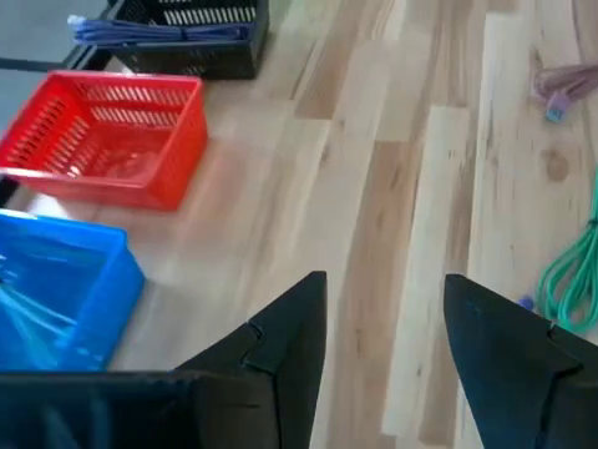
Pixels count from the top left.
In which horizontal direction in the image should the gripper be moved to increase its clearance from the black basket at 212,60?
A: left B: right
B

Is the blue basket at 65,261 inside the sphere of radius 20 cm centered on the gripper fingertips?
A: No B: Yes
A

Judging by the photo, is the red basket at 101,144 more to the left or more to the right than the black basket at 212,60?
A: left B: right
A

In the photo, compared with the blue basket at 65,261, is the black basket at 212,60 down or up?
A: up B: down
A

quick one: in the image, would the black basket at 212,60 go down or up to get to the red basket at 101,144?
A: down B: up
A

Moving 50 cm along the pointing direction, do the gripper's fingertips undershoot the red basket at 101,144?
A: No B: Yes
A

